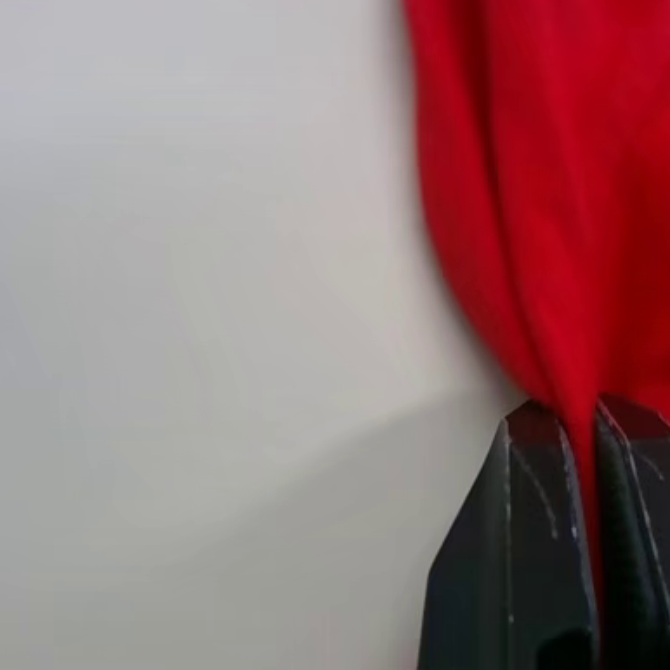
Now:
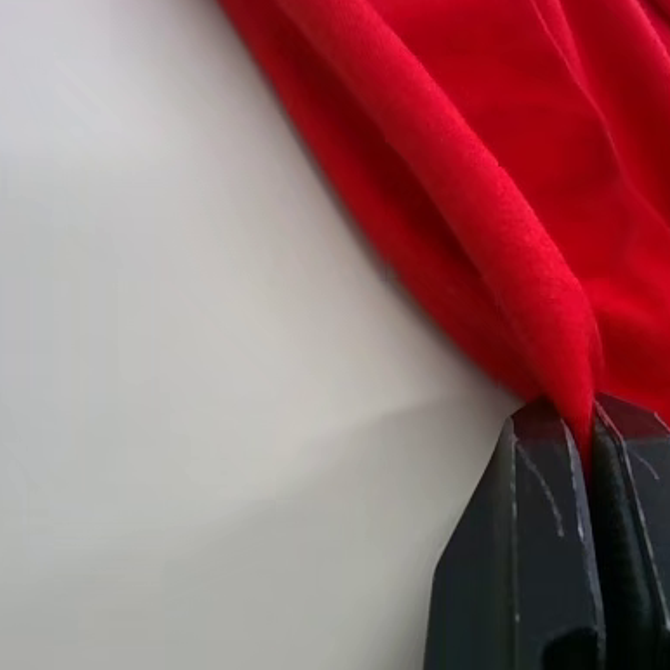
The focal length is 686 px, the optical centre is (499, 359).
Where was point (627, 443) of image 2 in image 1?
on the gripper
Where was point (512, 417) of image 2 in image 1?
on the gripper
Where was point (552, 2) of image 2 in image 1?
out of view
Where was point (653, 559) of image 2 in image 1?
on the gripper
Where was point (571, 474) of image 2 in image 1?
on the gripper
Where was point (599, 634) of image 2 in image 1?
on the gripper
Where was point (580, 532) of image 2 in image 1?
on the gripper
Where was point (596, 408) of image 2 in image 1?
on the gripper
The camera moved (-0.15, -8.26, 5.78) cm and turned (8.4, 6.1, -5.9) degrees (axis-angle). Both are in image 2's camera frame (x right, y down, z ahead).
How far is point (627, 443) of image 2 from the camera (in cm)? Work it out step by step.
Same point in image 1: it moves with the camera, so can't triangulate
Estimated depth ≈ 7.2 cm
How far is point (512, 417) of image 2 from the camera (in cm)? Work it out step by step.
Same point in image 1: it moves with the camera, so can't triangulate
Estimated depth ≈ 7.9 cm
